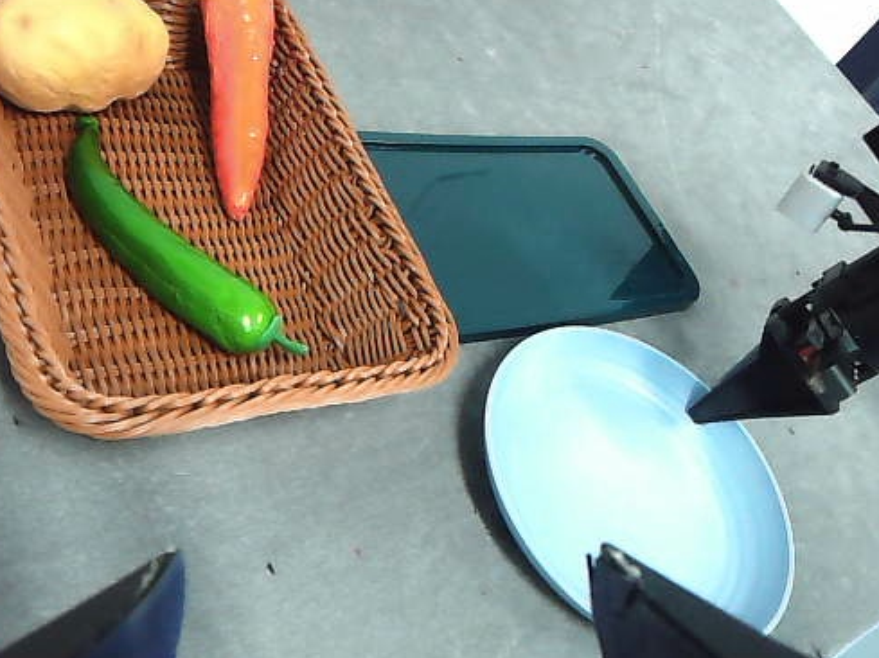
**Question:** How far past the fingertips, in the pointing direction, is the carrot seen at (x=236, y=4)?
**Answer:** Around 14.9 inches to go.

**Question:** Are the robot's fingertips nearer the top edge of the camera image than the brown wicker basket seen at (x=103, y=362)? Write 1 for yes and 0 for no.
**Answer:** 0.

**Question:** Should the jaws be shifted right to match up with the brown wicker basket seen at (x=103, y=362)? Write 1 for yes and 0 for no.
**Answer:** 0

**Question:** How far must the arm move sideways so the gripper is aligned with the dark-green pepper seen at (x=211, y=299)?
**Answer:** Roughly 3.2 inches left.

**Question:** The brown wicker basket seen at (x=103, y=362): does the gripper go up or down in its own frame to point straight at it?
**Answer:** For pointing at the brown wicker basket seen at (x=103, y=362), the required vertical shift in gripper coordinates is down.

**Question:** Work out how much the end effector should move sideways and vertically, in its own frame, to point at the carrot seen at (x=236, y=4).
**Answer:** To line the gripper up with the carrot seen at (x=236, y=4) in its own frame, it should move 3.3 inches left and 4.8 inches up.

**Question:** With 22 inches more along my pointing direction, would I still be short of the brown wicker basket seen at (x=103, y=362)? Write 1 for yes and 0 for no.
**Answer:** 0

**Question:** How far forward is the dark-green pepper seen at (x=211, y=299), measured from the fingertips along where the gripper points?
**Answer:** The dark-green pepper seen at (x=211, y=299) is 9.6 inches ahead.

